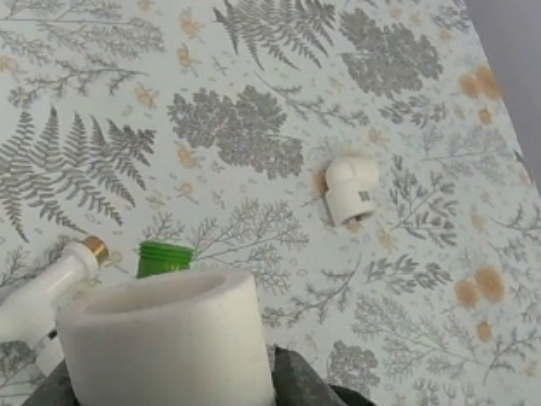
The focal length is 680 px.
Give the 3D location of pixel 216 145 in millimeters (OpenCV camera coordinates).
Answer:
(-45, -46, 566)

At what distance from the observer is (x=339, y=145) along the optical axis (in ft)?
2.13

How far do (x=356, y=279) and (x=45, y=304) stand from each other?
0.28 metres

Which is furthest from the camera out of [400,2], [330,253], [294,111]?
[400,2]

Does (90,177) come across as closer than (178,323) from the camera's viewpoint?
No

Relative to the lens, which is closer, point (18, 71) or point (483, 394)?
point (18, 71)

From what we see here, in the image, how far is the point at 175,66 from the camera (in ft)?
1.89

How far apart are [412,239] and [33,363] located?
380 mm

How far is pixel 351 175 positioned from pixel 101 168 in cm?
21.6

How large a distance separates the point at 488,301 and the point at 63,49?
0.46m

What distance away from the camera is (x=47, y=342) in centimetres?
38.9

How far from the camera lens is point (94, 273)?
437 mm

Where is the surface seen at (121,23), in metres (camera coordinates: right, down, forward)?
(-0.122, -0.146, 0.563)

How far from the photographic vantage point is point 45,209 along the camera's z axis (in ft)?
1.50

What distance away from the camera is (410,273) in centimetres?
63.4

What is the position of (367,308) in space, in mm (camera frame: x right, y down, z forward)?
(82, 91, 586)

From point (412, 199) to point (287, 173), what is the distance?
147 mm

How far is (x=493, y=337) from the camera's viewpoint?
66.4 centimetres

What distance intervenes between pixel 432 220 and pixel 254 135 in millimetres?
207

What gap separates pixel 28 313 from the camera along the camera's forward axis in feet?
1.30

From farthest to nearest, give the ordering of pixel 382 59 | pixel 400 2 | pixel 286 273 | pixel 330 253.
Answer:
1. pixel 400 2
2. pixel 382 59
3. pixel 330 253
4. pixel 286 273

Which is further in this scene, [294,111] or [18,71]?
[294,111]

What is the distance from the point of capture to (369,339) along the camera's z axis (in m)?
0.57
